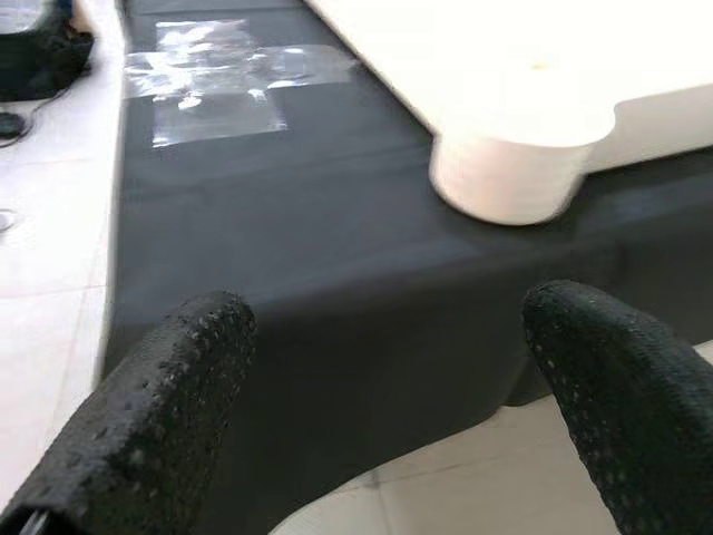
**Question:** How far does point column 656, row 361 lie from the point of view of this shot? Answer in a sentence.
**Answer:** It's about 6.7 cm away.

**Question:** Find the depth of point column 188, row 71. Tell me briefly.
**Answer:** Depth: 25.5 cm.

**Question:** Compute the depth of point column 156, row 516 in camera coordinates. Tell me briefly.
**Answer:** Somewhere near 6.0 cm.

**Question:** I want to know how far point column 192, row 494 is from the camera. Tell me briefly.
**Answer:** 6.8 cm from the camera.

